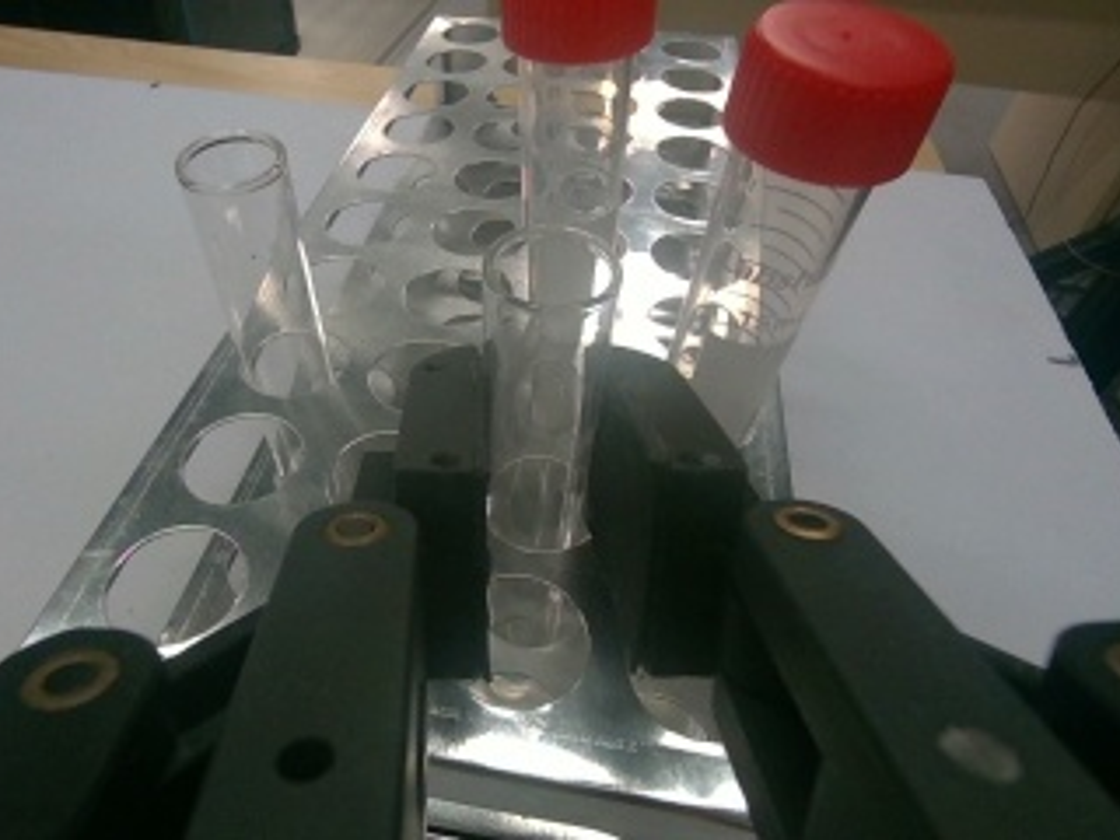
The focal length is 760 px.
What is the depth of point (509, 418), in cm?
8.7
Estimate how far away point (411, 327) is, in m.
0.14
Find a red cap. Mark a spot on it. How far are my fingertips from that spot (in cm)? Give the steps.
Where the fingertips would meet: at (542, 464), depth ~ 11.2 cm
Red cap: at (841, 82), depth ~ 7.3 cm
Forward = object depth - fingertip depth = 7.3 - 11.2 = -3.9 cm
Right of the fingertips ~ 2.6 cm
Down from the fingertips ~ -3.9 cm
Total distance = sqrt(forward**2 + right**2 + down**2) = sqrt((-3.9)**2 + 2.6**2 + (-3.9)**2) = 6.1 cm
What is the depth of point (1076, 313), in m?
1.22
